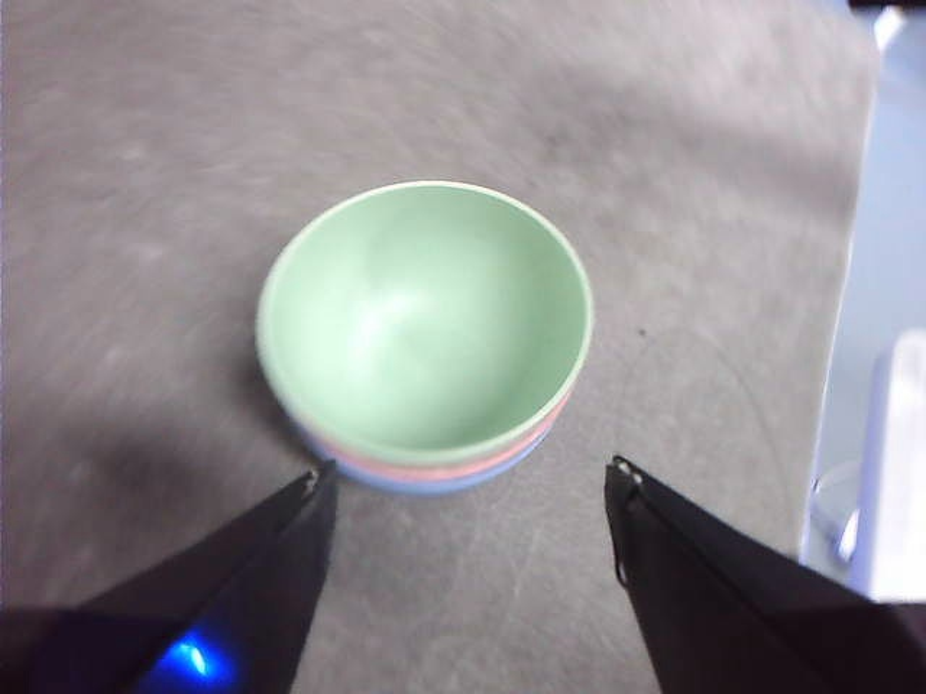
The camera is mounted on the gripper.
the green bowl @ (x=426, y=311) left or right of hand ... left
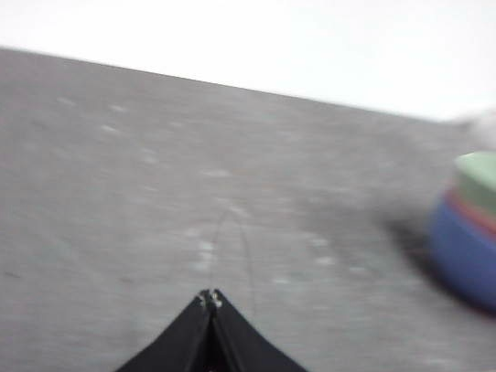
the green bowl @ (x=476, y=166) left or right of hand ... right
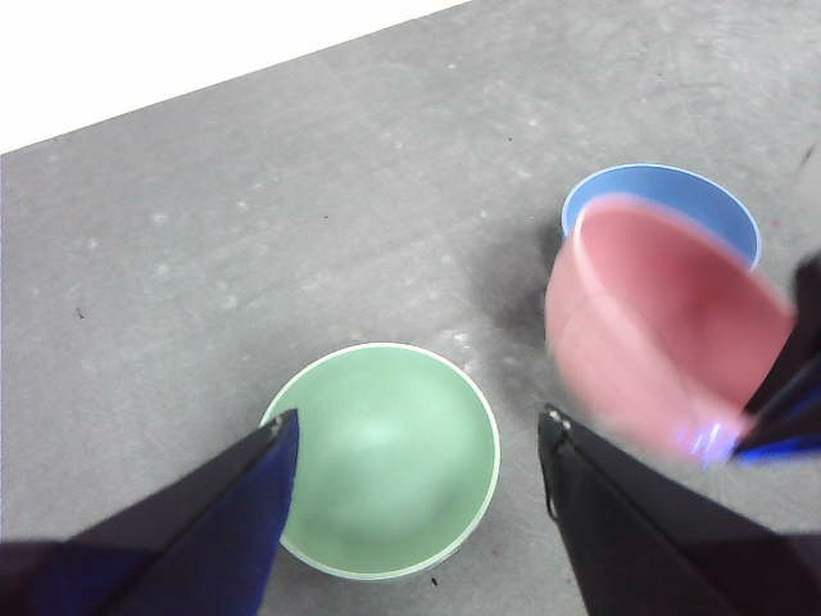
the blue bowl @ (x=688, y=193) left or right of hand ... right
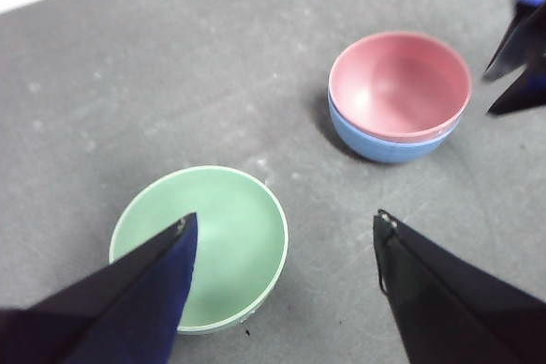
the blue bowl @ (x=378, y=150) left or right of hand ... right
